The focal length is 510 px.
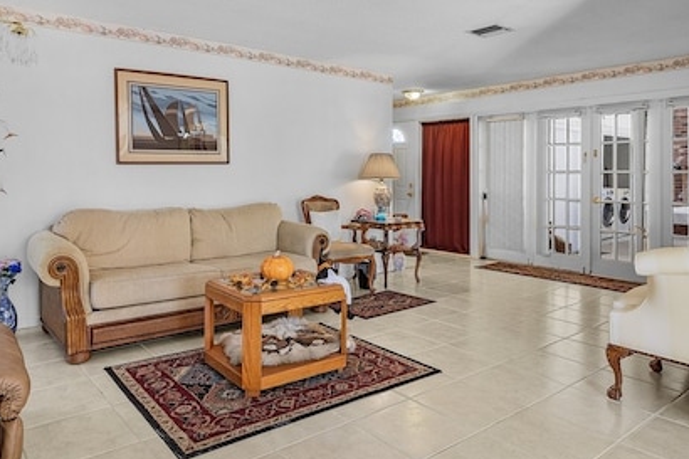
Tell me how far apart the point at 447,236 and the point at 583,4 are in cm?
445

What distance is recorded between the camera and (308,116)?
5517 millimetres

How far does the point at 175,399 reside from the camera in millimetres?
2800

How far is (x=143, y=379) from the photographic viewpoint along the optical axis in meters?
3.05

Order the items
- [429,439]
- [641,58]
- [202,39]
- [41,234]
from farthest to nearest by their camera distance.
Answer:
[641,58]
[202,39]
[41,234]
[429,439]

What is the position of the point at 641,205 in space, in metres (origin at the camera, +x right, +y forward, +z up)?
(3.31, 5.92, 0.28)

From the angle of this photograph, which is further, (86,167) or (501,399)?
(86,167)

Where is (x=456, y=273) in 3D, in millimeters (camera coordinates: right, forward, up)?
(1336, 6346, -507)

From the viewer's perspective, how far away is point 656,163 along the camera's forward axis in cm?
574

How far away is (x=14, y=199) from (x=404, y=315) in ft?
10.6

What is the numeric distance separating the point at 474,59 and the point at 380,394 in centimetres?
390

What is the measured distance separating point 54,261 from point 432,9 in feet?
10.5

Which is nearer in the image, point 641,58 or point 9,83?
point 9,83

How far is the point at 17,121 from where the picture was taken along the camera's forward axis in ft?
12.1

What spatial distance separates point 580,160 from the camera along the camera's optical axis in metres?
6.35

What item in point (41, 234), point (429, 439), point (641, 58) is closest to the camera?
point (429, 439)

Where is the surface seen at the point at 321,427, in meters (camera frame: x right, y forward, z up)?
(-0.12, 2.55, -0.94)

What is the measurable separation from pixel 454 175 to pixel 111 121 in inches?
197

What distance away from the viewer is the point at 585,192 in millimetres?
6317

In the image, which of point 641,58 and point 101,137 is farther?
point 641,58

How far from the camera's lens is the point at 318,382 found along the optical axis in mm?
3050

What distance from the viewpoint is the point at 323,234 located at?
4585 millimetres

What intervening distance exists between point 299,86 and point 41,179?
8.86 ft
